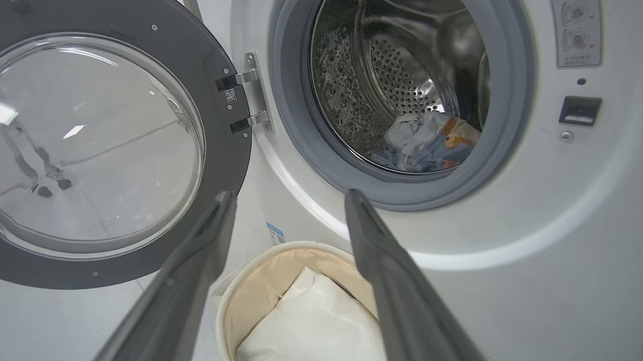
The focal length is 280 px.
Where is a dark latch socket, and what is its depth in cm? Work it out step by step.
Pixel: (581, 110)
Endpoints: (578, 125), (581, 97)
Span in pixels = √((581 − 578)² + (125 − 97)²) = 28 px
Actual span ≈ 2.0 cm
Depth = focal length × actual span ÷ span in pixels = 280 × 2.0 ÷ 28 = 20.0 cm
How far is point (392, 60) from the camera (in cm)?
58.7
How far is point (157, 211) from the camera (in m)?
0.406
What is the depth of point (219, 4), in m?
0.388
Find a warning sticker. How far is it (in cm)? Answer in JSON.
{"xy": [571, 14], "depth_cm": 16.8}
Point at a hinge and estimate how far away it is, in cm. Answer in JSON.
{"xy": [257, 95], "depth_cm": 45.1}
